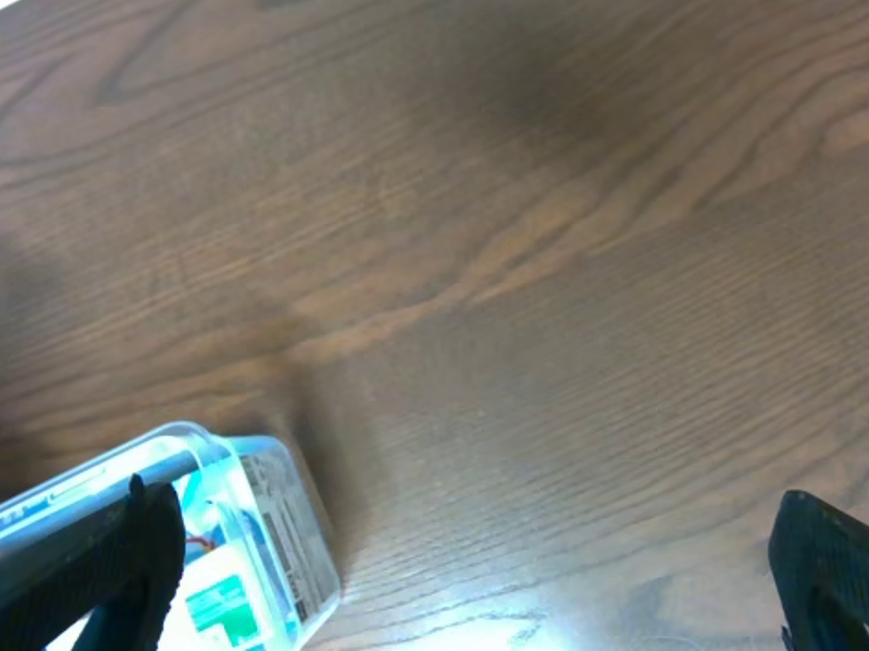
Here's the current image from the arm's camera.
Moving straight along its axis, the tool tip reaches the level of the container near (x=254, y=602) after 13.6 cm.
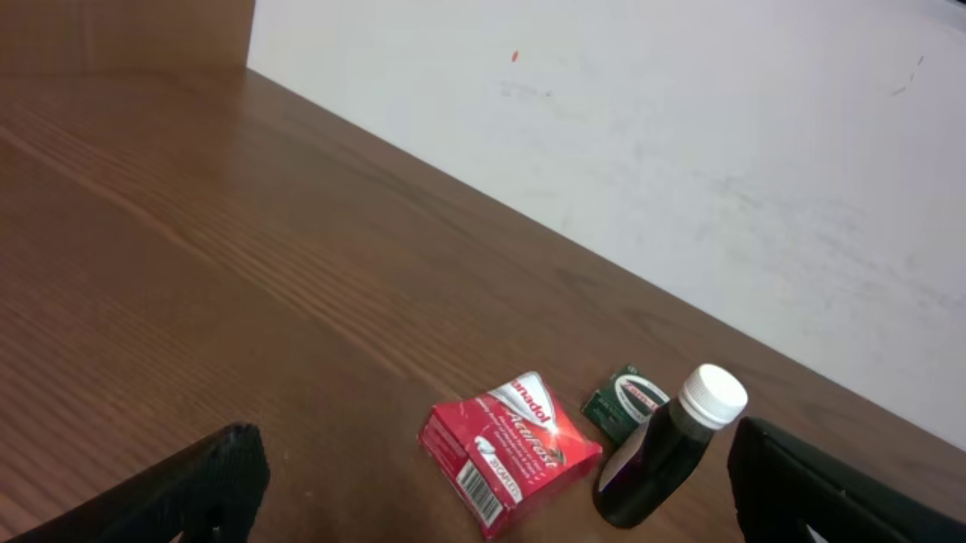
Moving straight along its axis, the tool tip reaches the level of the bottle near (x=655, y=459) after 13.0 cm.
